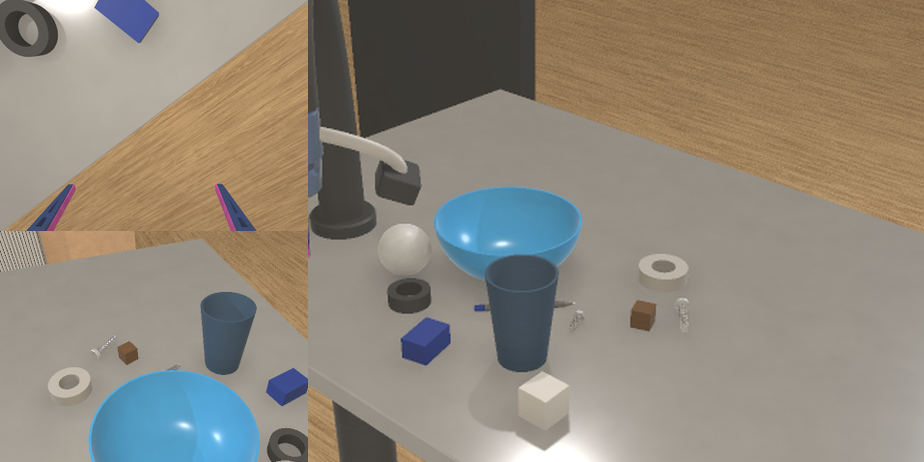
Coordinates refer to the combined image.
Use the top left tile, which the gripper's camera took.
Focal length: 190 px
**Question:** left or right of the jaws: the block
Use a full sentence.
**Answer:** With the gripper as reference, the block sits to the left.

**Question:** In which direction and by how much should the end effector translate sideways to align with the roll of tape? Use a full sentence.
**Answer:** The lateral offset of the roll of tape from the gripper fingertips is 14.1 cm left.

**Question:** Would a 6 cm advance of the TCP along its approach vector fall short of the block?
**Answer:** Yep.

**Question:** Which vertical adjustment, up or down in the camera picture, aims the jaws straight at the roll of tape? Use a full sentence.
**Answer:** To face the roll of tape head-on, the arm should shift in its camera frame up.

